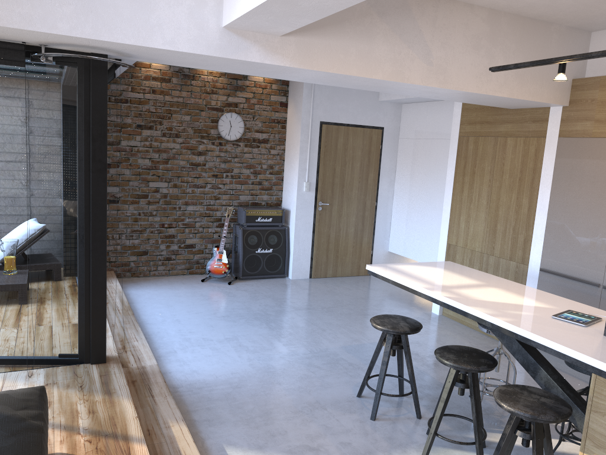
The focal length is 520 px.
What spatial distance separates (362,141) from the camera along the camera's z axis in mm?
7218

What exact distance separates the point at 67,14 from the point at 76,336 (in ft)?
6.75

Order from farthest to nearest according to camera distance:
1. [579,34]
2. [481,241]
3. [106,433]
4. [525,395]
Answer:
1. [481,241]
2. [579,34]
3. [106,433]
4. [525,395]

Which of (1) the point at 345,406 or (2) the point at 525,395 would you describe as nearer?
(2) the point at 525,395

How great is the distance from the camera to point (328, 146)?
7000 millimetres

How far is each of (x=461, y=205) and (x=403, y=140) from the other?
6.81ft

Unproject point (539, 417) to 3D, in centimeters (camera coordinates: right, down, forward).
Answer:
(107, 83, 238)

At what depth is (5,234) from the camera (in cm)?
341

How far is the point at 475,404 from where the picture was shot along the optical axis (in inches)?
117

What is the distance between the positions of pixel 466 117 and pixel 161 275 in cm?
418

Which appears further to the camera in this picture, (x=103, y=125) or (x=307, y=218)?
(x=307, y=218)

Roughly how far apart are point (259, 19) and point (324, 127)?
414 cm

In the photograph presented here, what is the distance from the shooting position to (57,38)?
9.34ft

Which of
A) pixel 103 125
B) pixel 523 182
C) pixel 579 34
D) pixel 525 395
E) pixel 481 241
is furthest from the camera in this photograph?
pixel 481 241

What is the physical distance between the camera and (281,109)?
7.14 meters

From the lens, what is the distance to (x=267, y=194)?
7.26 m

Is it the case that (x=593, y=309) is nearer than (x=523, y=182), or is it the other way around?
(x=593, y=309)

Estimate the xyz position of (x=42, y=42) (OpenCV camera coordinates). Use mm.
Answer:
(-1491, -1106, 3008)

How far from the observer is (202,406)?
139 inches

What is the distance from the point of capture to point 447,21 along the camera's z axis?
3.75 m

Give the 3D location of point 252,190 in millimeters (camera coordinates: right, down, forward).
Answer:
(-690, -614, 7156)

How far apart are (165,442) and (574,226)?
3585 mm

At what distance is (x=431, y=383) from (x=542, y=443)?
1.68 m
